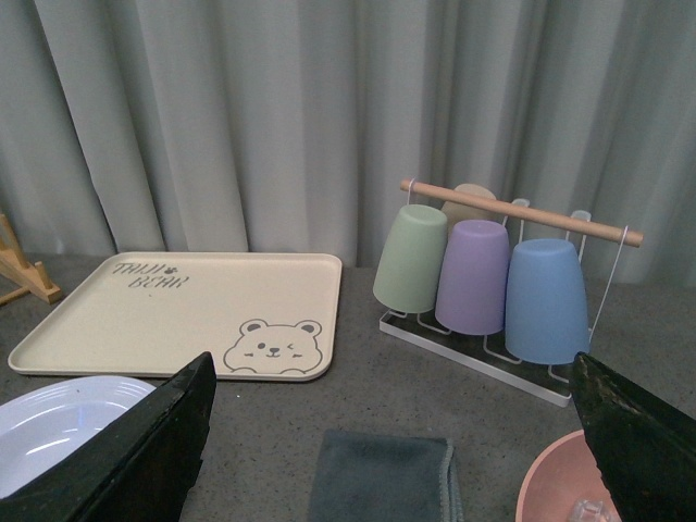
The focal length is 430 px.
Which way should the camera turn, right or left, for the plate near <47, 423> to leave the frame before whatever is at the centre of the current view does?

right

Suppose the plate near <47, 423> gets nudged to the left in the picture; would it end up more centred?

no

